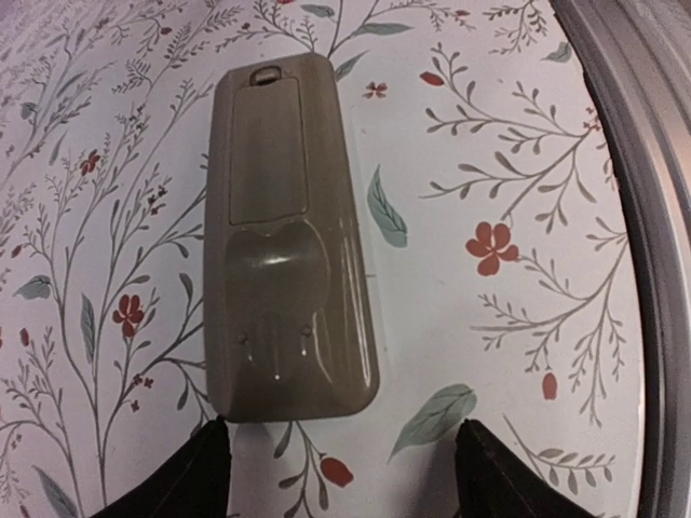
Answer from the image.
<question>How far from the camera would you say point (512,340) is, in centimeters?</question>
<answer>10.4 centimeters</answer>
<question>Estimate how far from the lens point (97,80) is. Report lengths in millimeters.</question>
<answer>178 millimeters</answer>
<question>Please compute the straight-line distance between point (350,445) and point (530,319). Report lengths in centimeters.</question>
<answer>6.8 centimeters</answer>
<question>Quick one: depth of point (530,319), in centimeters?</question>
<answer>10.5 centimeters</answer>
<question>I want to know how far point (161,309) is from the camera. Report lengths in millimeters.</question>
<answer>120 millimeters</answer>
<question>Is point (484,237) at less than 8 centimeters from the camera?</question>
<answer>No</answer>
